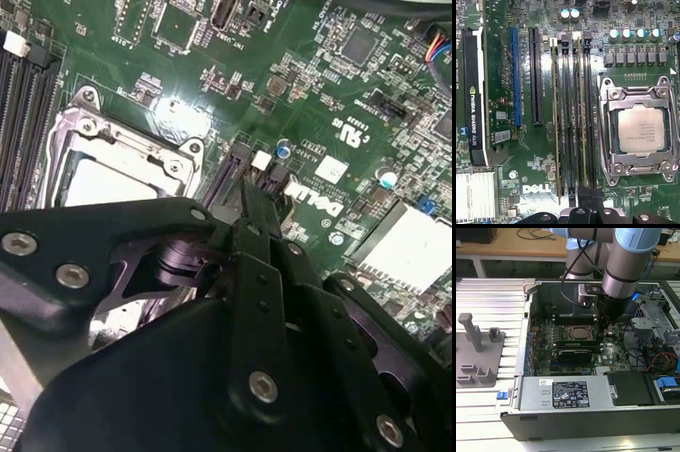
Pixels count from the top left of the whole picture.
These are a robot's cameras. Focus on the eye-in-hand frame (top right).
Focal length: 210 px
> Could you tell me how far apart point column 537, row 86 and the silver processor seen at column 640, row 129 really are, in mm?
I'd say 104 mm.
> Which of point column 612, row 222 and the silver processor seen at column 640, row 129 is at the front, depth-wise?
Looks like point column 612, row 222.
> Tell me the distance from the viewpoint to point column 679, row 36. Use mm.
Estimated at 200 mm.
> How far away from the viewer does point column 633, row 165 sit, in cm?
19.5 cm from the camera.
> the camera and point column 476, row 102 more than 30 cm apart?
No.
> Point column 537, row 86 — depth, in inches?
Looks like 7.9 in.
